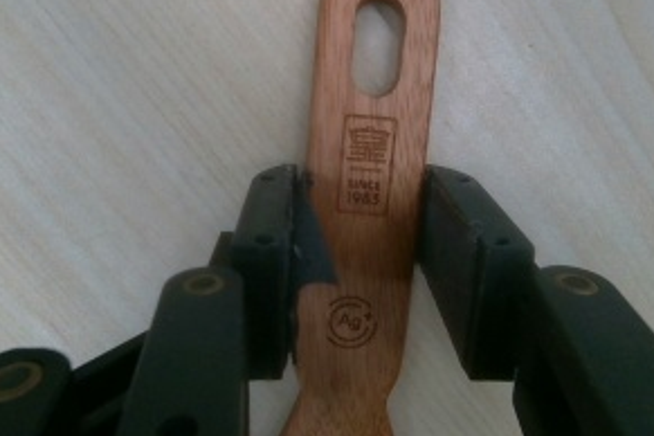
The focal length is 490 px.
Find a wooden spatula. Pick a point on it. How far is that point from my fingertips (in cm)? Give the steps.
Where the fingertips would meet: at (352, 199), depth ≈ 11.2 cm
Wooden spatula: at (365, 131), depth ≈ 8.8 cm
Ahead = object depth − fingertip depth = 8.8 − 11.2 = -2.4 cm
Right of the fingertips ≈ 0.0 cm
Down from the fingertips ≈ -1.4 cm
Straight-line distance = √(ahead² + right² + down²) = √((-2.4)² + 0.0² + (-1.4)²) = 2.8 cm
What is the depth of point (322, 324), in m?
0.090
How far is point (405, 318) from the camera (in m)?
0.090
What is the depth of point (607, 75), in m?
0.108
